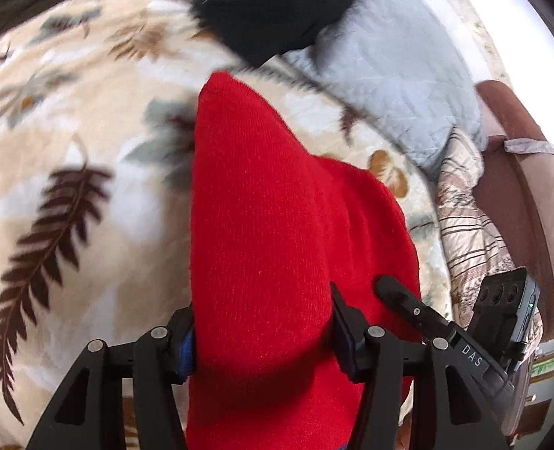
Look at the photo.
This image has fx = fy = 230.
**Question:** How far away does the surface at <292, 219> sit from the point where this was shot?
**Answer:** 10.6cm, roughly.

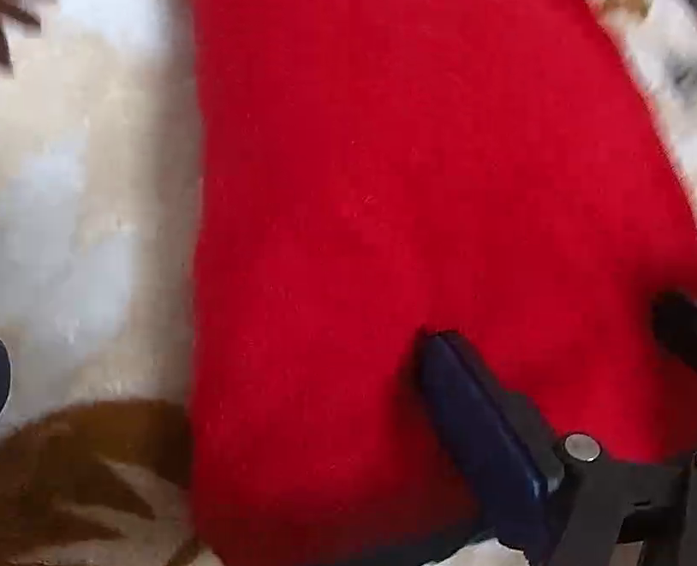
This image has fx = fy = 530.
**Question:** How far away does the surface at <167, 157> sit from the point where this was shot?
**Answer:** 14.4cm, roughly.

